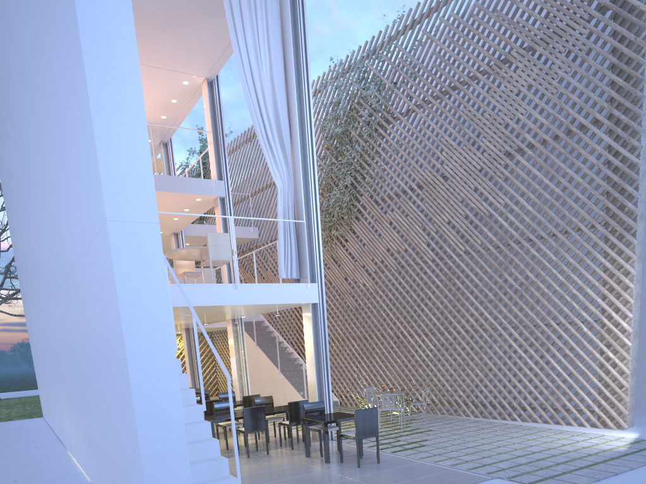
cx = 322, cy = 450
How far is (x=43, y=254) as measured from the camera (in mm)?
4063

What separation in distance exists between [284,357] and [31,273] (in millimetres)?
3416

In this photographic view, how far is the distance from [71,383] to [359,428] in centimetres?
218

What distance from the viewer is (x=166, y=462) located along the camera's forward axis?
2134 millimetres

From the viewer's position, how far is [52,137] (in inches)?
105

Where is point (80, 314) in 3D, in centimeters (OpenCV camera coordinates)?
(-134, -76, 288)

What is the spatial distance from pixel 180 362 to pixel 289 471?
106 centimetres

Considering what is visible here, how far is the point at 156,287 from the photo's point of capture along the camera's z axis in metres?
2.02

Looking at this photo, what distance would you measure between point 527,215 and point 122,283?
405 centimetres

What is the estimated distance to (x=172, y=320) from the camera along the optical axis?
337cm

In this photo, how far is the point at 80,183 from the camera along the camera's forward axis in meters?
2.22

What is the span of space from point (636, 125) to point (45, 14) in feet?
12.9

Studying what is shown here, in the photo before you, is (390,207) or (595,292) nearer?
(595,292)

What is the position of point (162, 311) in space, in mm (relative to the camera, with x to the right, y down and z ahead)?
(-631, -547, 2041)

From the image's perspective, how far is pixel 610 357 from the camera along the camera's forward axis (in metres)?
4.31

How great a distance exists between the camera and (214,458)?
2.88m

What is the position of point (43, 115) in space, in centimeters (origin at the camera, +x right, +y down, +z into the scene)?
(-153, -183, 284)

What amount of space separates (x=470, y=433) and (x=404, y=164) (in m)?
3.14

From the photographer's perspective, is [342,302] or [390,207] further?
[390,207]

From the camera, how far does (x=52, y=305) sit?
418 centimetres

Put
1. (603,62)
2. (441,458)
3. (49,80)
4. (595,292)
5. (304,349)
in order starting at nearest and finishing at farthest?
1. (49,80)
2. (441,458)
3. (603,62)
4. (595,292)
5. (304,349)

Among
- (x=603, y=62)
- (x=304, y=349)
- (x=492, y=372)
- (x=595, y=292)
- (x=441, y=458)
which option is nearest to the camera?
(x=441, y=458)

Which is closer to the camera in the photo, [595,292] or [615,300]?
[615,300]
